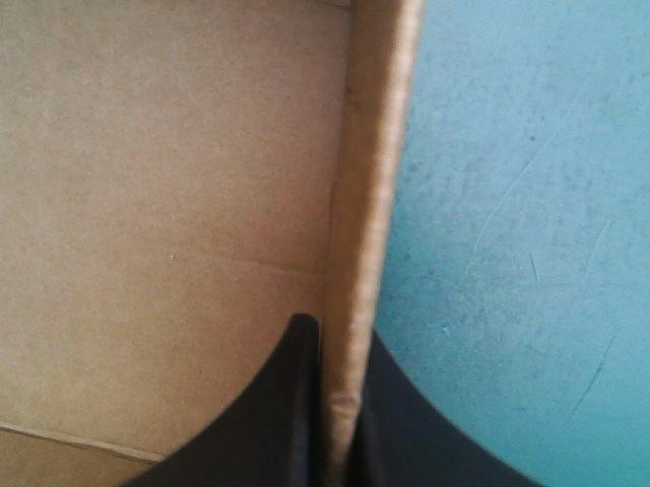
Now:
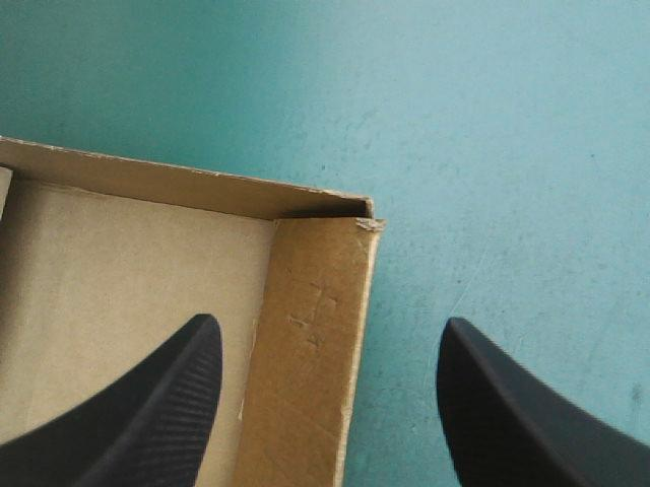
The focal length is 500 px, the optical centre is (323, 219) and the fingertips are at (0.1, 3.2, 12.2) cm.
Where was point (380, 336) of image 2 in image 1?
[411, 209]
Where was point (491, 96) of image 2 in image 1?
out of view
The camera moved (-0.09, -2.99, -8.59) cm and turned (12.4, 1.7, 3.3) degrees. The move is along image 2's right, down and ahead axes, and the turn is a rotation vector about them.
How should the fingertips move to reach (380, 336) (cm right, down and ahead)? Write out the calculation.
In image 1: (411, 209)
Lens distortion: small
With the camera's turn undone = (411, 209) rotated by (-12.4, -1.7, -3.3) degrees = (400, 313)
Disparity in y = 313 - 336 = -23 px
Pixels from centre = 313 - 219 = 94 px
Depth = (focal length * move down - pixels from centre * move ahead) / disparity = (500 * (-2.99) - 94 * (-8.59)) / (-23) = (-1495 - (-807.46)) / (-23) = -687.54 / (-23) = 29.9 cm
Right of the camera = (x - centre x) * depth / focal length = (380 - 323) * 29.9 / 500 = 3.4 cm
Down from the camera = (y - centre y) * depth / focal length = (336 - 219) * 29.9 / 500 = 7.0 cm
From the fingertips = (right, down, depth) - fingertips = (3.4, 7.0, 29.9) - (0.1, 3.2, 12.2) = (3.3, 3.8, 17.7) cm
Between the fingers? no
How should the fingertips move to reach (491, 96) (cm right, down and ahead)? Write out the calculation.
In image 1: out of view, so can't triangulate
Depth by eye ~ 32.4 cm
Right of the camera ~ 10.7 cm
Down from the camera ~ -7.9 cm
From the fingertips = (right, down, depth) - fingertips = (10.7, -7.9, 32.4) - (0.1, 3.2, 12.2) = (10.6, -11.1, 20.2) cm
Between the fingers? no
